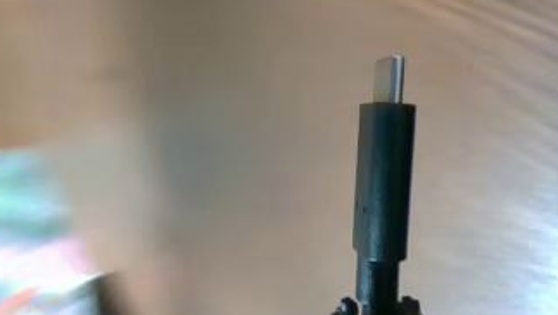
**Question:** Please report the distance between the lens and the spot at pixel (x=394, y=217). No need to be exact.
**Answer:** 9 cm

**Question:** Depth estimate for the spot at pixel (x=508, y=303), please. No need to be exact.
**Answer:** 12 cm

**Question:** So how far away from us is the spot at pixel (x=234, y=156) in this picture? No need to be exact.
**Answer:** 23 cm

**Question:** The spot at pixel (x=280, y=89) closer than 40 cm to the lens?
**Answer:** yes

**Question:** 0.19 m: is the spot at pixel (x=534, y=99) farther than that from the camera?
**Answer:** no

